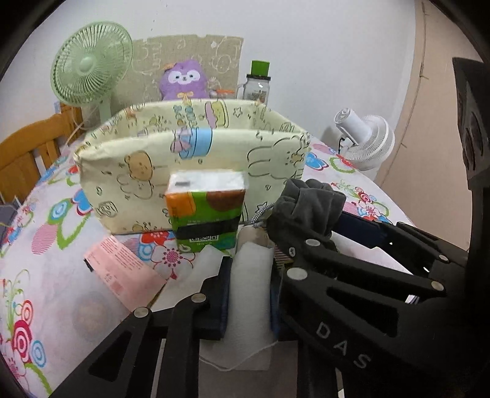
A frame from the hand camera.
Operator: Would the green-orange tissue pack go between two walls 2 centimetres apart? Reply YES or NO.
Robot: NO
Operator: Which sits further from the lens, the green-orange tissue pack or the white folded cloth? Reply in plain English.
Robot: The green-orange tissue pack is deeper.
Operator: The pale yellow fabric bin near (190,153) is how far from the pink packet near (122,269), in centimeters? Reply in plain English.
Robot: ~10.7 centimetres
